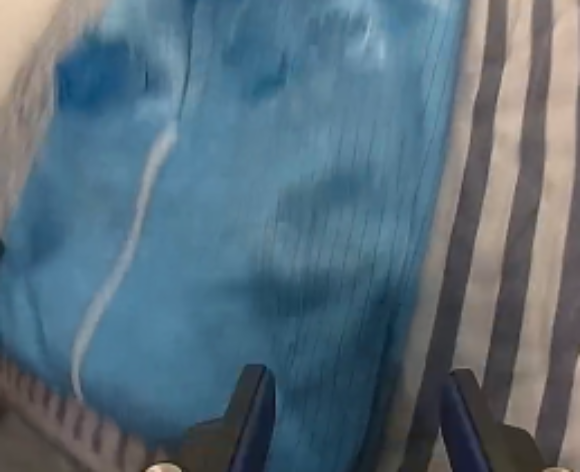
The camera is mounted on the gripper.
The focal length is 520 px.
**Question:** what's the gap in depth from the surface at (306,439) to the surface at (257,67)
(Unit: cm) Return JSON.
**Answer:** {"result_cm": 7.7}

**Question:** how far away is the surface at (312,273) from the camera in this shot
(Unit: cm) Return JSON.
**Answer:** {"result_cm": 18.3}

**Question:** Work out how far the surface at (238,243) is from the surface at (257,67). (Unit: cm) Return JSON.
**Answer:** {"result_cm": 9.0}

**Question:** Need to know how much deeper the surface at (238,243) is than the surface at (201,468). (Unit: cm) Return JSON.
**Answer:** {"result_cm": 13.1}

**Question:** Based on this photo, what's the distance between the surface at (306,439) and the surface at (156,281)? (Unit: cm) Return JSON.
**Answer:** {"result_cm": 10.7}

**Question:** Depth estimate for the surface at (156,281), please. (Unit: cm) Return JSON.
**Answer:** {"result_cm": 23.6}

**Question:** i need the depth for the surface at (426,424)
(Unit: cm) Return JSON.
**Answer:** {"result_cm": 16.4}

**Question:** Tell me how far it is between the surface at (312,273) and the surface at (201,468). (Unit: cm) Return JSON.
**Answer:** {"result_cm": 10.8}

